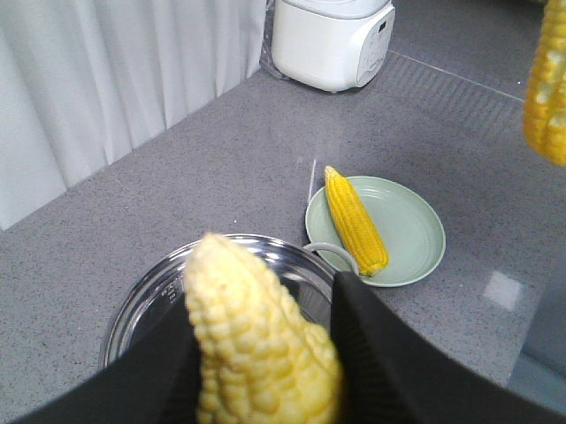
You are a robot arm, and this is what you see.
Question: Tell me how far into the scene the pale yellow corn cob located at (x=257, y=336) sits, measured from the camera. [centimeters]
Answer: 8.9 cm

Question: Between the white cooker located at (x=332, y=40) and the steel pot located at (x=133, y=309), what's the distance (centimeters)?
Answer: 58.8 cm

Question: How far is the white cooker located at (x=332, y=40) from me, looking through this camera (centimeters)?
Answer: 78.8 cm

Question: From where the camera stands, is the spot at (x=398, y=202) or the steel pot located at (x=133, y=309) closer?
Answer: The steel pot located at (x=133, y=309)

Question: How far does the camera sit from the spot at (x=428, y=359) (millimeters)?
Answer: 76 mm

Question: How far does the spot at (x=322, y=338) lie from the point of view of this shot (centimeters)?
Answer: 10.2 cm

